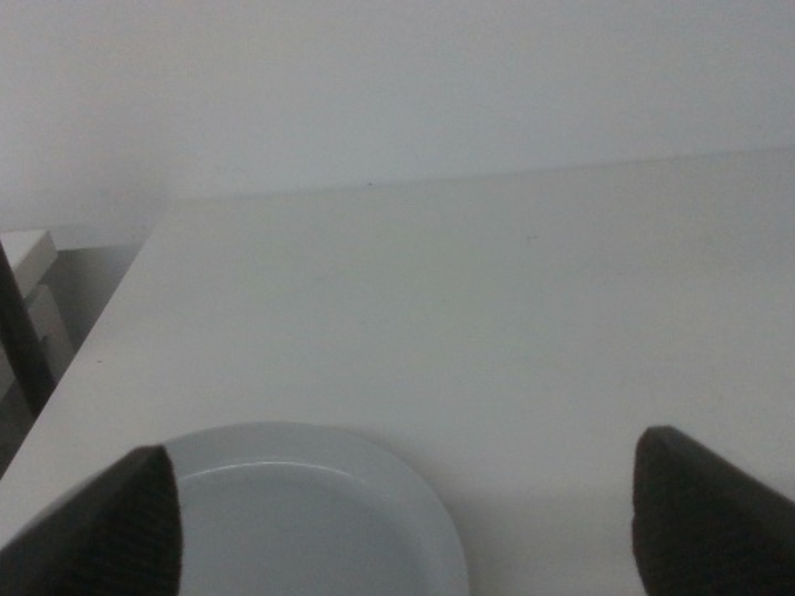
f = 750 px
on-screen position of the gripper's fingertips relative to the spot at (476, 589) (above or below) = above
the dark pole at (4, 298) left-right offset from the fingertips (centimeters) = left: 21.6
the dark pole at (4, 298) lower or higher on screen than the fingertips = higher
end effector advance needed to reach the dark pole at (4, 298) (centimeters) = 28.9
